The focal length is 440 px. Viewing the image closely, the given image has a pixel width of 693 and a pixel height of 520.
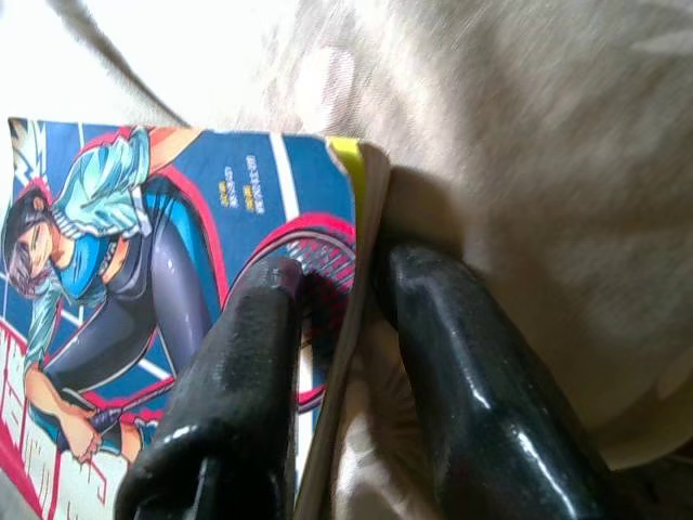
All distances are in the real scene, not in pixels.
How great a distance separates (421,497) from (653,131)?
0.079m

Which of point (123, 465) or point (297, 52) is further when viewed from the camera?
point (123, 465)

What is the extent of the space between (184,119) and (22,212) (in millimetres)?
108

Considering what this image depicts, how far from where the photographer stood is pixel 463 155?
8.4 centimetres

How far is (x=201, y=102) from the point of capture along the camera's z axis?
0.448ft

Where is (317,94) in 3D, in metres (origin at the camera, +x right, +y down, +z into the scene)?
(-0.006, -0.041, 0.110)

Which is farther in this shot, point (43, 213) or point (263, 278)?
point (43, 213)

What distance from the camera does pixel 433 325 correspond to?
2.84 inches

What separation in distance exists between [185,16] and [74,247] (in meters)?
0.095

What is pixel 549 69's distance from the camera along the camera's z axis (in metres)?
0.075

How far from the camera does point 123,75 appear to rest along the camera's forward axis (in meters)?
0.173

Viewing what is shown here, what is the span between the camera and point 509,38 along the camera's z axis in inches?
3.08

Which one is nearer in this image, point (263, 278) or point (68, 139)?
point (263, 278)

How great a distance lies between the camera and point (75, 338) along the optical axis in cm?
16.2

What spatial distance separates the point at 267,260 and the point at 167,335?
0.056m

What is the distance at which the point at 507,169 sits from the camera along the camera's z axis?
81mm

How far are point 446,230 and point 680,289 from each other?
0.136ft

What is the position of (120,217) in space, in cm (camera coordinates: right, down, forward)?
(-7.6, -1.3, 14.8)

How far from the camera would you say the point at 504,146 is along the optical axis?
8.0 cm

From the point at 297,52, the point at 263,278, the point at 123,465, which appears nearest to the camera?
the point at 263,278

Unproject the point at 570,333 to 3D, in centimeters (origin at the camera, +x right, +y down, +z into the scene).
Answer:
(4.4, 1.5, 8.3)

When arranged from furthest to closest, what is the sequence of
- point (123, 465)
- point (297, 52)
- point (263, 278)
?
point (123, 465) > point (297, 52) > point (263, 278)

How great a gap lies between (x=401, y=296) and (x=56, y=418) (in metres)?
0.154
